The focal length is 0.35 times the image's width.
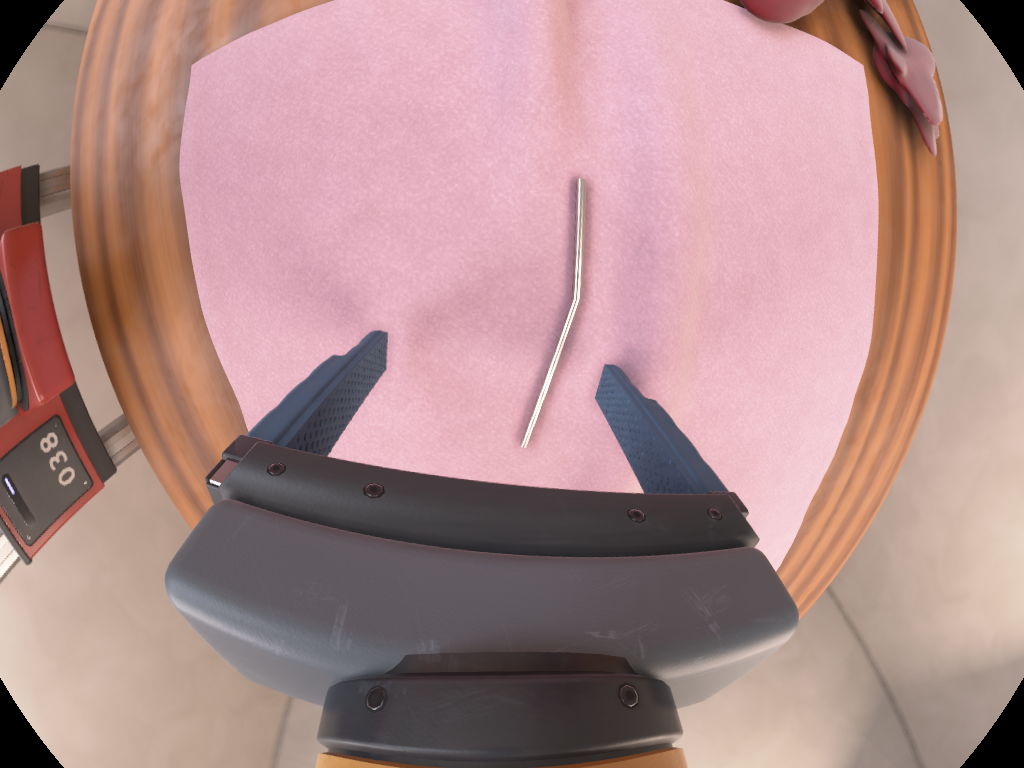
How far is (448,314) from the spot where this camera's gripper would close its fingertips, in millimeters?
44

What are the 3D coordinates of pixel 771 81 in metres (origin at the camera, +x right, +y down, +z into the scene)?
(0.190, -0.222, 0.141)

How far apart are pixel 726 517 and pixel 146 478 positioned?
2.13m

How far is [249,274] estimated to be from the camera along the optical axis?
194mm

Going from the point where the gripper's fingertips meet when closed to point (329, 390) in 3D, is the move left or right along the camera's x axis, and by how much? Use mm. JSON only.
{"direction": "left", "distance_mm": 60}

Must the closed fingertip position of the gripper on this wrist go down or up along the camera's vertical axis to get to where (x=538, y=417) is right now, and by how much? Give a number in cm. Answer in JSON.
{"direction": "down", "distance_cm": 3.4}

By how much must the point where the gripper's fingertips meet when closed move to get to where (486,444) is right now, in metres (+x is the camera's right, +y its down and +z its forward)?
(-0.009, 0.055, 0.048)

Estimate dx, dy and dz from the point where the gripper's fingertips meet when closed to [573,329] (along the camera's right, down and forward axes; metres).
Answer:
(0.049, -0.024, 0.014)

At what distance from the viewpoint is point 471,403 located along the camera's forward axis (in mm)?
241

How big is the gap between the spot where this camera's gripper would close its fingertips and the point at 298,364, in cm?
14.5

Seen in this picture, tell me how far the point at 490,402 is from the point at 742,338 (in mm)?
194

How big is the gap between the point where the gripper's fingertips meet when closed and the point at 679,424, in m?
0.15

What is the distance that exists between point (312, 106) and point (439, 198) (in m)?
0.11

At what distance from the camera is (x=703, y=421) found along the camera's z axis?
0.26 m

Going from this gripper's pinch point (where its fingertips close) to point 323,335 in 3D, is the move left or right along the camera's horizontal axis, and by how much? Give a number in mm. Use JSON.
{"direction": "left", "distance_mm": 118}

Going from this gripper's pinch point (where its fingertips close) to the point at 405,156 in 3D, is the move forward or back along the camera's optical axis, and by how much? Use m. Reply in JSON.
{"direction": "back", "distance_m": 0.035}

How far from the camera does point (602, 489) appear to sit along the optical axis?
261 mm

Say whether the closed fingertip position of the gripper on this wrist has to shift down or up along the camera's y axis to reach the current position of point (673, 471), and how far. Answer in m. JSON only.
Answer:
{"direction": "down", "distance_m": 0.043}

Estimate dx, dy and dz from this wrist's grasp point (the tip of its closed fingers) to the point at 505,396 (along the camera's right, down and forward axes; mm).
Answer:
(6, 19, 32)

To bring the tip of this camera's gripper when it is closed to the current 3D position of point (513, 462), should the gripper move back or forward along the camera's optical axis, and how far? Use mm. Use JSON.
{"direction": "forward", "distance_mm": 57}
